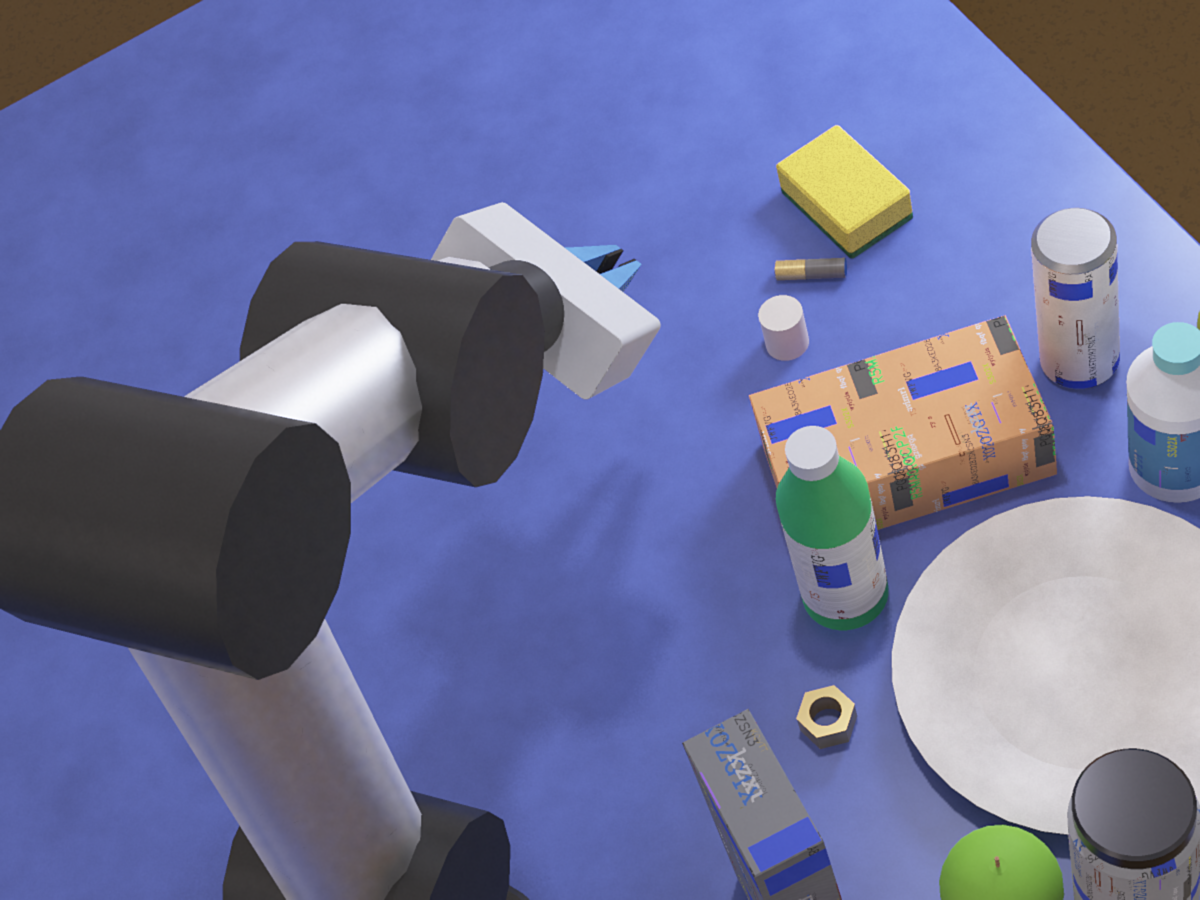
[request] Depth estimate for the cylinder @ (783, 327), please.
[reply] 149 centimeters.
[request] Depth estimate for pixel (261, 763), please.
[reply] 98 centimeters.
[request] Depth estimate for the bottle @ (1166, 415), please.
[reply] 132 centimeters.
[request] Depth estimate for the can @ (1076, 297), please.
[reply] 137 centimeters.
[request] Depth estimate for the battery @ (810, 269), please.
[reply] 154 centimeters.
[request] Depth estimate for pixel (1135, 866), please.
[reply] 112 centimeters.
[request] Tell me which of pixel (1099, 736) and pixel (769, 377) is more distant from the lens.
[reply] Pixel (769, 377).
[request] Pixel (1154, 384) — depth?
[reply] 132 centimeters.
